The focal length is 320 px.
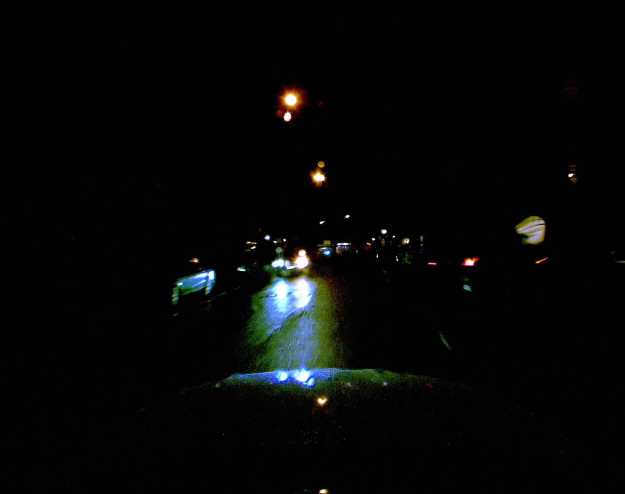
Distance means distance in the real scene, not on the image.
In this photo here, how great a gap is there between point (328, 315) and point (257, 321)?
1.59 metres

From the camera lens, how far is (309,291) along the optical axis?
1144 cm

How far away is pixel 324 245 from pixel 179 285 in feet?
121

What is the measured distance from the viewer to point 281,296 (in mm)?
10476

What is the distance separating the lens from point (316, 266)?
154 ft

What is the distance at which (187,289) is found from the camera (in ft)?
35.1

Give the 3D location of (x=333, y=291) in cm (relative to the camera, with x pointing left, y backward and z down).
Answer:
(-68, -1093, 149)

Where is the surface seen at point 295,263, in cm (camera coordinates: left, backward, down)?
(115, -2076, 107)

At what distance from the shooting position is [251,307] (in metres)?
8.82

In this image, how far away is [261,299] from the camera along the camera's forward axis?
9.96 meters

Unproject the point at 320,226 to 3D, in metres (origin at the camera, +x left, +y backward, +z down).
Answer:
(-1.11, -47.01, -3.07)

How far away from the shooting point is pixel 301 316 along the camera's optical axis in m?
7.38

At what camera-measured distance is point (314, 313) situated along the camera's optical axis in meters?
7.47

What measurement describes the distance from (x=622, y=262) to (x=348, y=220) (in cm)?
3397

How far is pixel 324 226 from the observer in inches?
1850
